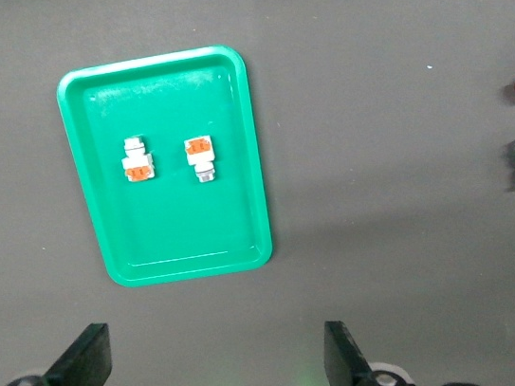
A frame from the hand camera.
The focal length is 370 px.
how far left or right do the fingers have to go to be in line with the green tray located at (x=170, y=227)
left 10.5 cm
The green tray — depth?
58.8 cm
